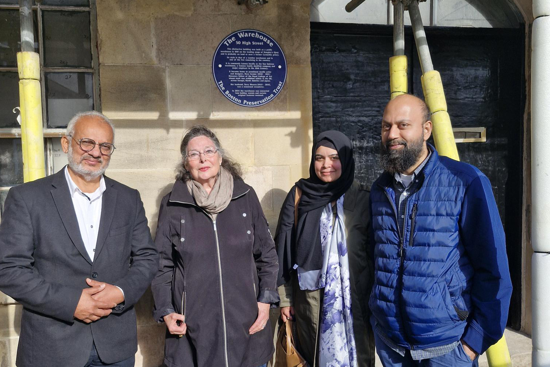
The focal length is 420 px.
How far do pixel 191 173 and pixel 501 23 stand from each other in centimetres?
384

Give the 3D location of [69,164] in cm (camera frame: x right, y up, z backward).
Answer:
(-114, 10, -234)

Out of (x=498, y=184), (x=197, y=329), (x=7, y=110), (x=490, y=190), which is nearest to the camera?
(x=490, y=190)

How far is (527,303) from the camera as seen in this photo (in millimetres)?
4426

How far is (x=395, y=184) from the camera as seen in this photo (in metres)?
2.42

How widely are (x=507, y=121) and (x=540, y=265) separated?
257 centimetres

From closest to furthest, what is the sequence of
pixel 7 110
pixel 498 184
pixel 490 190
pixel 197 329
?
pixel 490 190
pixel 197 329
pixel 7 110
pixel 498 184

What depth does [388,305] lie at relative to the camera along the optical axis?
2.28 metres

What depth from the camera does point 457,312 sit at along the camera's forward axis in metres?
2.12

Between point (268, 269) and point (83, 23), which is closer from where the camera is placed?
point (268, 269)

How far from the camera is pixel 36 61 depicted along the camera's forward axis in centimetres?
250

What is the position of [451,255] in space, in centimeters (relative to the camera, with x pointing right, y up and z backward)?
(90, -37, -215)

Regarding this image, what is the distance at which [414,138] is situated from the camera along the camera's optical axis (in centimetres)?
231

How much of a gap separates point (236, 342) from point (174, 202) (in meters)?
0.96

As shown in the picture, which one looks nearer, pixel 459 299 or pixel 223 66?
pixel 459 299

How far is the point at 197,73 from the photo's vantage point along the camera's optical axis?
3670 mm

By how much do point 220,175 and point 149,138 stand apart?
1.11 meters

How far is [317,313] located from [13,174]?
2.83m

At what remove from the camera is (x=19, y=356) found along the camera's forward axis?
221 cm

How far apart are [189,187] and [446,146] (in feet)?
5.68

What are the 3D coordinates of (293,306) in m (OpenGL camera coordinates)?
(0.13, -0.87, -3.00)

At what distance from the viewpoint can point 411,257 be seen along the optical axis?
218 centimetres

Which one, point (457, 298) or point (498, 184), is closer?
point (457, 298)
